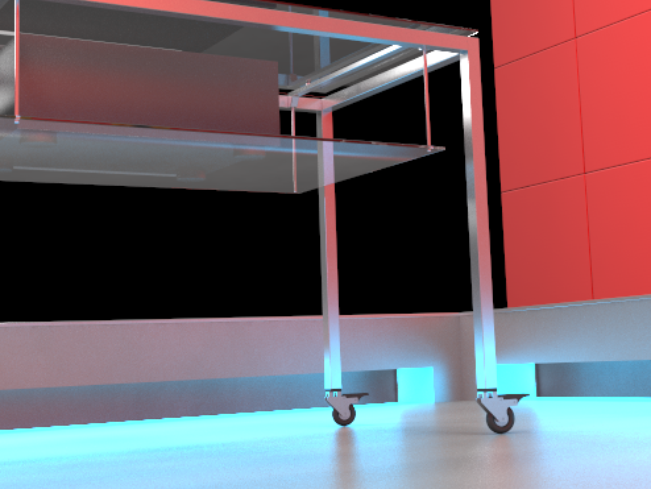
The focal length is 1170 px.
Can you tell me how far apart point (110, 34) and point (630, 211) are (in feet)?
7.87

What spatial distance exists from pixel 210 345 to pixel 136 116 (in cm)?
126

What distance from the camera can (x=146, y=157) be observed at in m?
1.94

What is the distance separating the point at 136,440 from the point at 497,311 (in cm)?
130

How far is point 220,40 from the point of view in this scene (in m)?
2.01

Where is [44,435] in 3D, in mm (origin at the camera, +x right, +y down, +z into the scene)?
(-605, 411, 2613)

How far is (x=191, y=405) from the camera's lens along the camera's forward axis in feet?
10.5

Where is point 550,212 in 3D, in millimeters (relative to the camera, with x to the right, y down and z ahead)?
(831, -116, 4273)

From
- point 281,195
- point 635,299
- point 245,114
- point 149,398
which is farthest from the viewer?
point 281,195

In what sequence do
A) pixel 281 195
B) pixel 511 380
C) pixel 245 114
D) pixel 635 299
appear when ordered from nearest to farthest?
pixel 245 114 < pixel 635 299 < pixel 511 380 < pixel 281 195

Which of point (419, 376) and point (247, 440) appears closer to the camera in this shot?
point (247, 440)

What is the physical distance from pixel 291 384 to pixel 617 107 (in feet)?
5.02

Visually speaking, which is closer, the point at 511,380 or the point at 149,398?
the point at 149,398

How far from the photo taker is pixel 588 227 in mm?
4094

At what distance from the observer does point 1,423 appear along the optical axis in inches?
117

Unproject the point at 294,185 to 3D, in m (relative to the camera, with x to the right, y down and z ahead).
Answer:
(-0.06, -0.12, 2.30)

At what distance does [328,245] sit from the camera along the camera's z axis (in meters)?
2.42

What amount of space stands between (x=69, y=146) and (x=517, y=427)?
91 cm

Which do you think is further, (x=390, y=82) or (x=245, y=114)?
(x=390, y=82)

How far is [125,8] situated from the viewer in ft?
5.59

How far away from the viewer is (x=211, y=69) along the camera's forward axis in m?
1.92

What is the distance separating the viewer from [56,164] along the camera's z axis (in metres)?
1.97

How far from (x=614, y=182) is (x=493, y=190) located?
65cm
